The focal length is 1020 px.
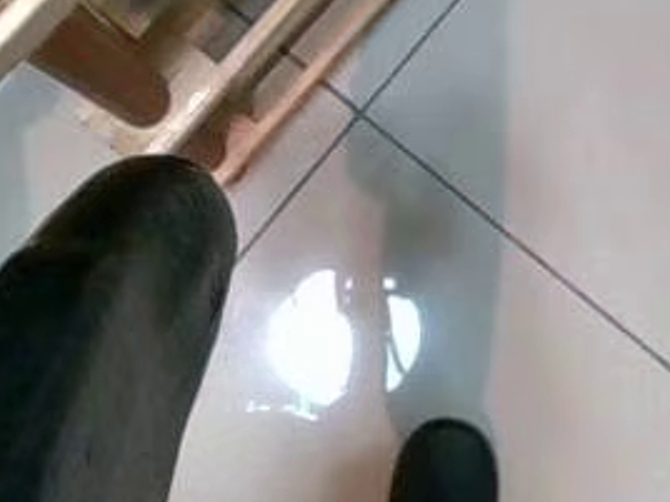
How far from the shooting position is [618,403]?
0.66 meters

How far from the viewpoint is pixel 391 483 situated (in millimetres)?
664

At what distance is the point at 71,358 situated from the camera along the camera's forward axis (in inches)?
2.68

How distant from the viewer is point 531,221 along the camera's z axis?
66.3 centimetres

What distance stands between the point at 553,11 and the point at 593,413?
27.0cm

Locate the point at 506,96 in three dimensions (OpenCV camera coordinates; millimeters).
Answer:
(116, -106, 664)

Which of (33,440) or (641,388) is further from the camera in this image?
(641,388)

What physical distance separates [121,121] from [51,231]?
0.34m

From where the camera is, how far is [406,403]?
2.189 feet

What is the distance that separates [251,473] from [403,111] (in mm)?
256

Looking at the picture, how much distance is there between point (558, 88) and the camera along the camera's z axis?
66.2 centimetres

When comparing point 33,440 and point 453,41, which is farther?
point 453,41

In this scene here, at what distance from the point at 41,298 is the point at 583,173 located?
2.037 ft

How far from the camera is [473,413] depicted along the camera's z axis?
0.66m

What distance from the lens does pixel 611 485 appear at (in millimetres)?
654

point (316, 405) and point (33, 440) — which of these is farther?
point (316, 405)

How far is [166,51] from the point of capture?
1.339 ft

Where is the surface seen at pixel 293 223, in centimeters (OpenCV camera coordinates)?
(-2.7, -2.1, 67.2)

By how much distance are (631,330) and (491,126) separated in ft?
0.54

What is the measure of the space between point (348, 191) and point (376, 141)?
0.125ft

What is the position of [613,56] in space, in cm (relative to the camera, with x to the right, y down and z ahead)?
(19.0, -13.4, 66.0)
